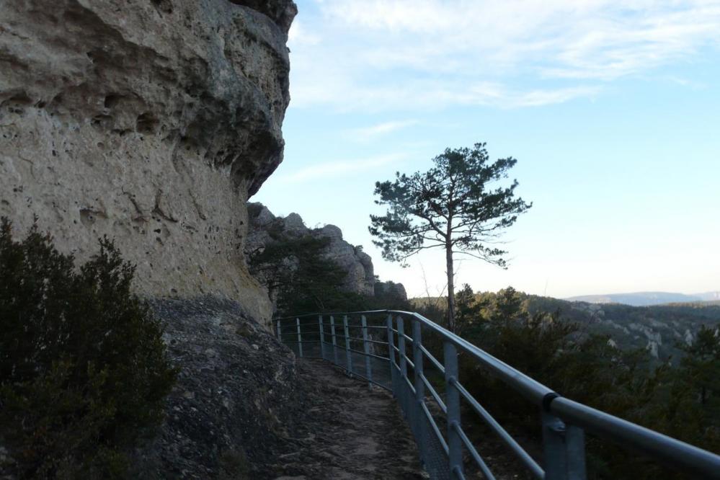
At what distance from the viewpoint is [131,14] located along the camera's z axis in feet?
23.2

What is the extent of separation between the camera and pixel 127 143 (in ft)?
24.8

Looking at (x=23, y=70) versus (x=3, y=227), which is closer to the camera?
(x=3, y=227)

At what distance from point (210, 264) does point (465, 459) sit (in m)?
4.99

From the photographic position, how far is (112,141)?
7312 mm

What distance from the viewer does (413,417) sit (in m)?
5.47

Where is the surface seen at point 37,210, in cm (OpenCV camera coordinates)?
(-330, -31, 594)

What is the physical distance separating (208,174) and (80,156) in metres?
2.90

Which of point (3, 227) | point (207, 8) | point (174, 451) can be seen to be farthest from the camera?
point (207, 8)

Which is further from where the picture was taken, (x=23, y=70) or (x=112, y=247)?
(x=23, y=70)

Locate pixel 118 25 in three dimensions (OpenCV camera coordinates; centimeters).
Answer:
(-284, -253, 683)

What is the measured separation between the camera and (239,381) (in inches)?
237

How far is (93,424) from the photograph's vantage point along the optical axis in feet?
10.8

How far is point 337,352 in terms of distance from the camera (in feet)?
39.1

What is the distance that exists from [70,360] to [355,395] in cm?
580

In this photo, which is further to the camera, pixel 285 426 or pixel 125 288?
pixel 285 426

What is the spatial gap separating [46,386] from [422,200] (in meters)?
20.8

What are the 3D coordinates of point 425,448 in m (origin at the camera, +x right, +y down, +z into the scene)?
(0.54, 1.71, 4.76)

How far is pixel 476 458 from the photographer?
2590 millimetres

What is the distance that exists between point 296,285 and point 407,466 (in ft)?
53.7

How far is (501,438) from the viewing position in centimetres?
215

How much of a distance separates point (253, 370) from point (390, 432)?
1660 mm

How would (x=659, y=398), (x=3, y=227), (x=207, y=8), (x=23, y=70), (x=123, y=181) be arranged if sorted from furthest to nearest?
(x=659, y=398)
(x=207, y=8)
(x=123, y=181)
(x=23, y=70)
(x=3, y=227)
